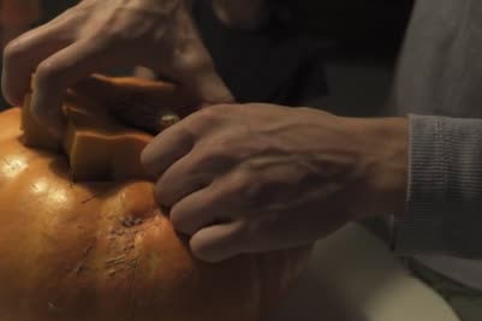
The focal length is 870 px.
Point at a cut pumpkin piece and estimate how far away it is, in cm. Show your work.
Location: (109, 125)
Edges: (34, 147), (188, 99)
Size in the image = sqrt((188 - 34)**2 + (147 - 99)**2) = 161 px
Physical size ~ 13.1 cm
Depth = focal length * physical size / size in the image = 870 * 13.1 / 161 = 70.8 cm
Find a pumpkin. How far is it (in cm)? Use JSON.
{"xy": [87, 249], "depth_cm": 65.6}
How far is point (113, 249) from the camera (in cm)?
65.7
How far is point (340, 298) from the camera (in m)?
0.843
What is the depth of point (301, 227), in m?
0.639
